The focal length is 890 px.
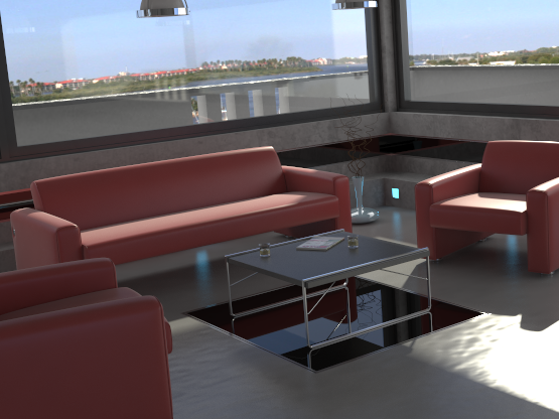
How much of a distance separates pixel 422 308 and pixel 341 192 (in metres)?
1.91

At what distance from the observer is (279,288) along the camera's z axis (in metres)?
6.82

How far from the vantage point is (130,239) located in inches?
261

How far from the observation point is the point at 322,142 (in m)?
9.54

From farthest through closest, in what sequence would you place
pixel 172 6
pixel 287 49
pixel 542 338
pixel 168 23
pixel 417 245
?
pixel 287 49
pixel 168 23
pixel 417 245
pixel 172 6
pixel 542 338

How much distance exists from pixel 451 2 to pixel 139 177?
384 cm

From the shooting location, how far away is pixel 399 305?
6151 mm

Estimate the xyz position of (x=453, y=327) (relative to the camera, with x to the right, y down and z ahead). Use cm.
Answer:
(110, 75, 560)

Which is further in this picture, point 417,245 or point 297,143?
point 297,143

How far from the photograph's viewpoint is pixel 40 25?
7.93m

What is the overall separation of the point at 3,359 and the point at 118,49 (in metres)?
4.74

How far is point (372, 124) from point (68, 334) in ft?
20.3

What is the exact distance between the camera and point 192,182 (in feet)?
25.5

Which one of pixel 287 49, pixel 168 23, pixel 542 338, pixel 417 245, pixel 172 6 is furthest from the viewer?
pixel 287 49

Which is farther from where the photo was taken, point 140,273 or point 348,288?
point 140,273

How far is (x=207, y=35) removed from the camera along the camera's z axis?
8810 mm

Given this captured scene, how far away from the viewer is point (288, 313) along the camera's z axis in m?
6.19

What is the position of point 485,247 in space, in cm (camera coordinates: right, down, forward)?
(177, 32, 753)

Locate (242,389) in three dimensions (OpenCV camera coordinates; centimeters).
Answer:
(-20, 98, 493)

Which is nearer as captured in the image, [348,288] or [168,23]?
[348,288]

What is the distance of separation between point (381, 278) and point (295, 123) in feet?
9.83

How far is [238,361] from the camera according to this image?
17.6 ft

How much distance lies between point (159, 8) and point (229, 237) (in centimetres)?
181
